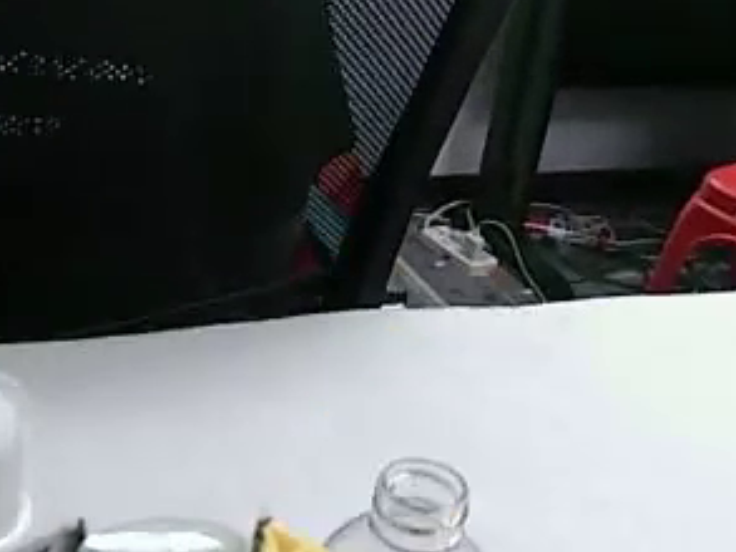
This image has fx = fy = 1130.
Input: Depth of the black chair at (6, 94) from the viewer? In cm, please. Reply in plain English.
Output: The estimated depth of the black chair at (6, 94) from the camera is 55.0 centimeters.
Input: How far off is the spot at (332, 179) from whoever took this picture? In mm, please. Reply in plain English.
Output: The camera sees the spot at (332, 179) at a depth of 701 millimeters.
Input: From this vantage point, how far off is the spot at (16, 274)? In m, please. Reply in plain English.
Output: From where the picture was taken, the spot at (16, 274) is about 0.644 meters away.
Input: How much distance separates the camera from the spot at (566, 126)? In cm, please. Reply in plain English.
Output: The distance between the lens and the spot at (566, 126) is 291.6 centimeters.
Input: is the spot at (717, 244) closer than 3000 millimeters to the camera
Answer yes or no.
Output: Yes
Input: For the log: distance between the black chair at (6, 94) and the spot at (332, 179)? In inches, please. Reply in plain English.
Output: A string stretched from the black chair at (6, 94) to the spot at (332, 179) would measure 8.7 inches.
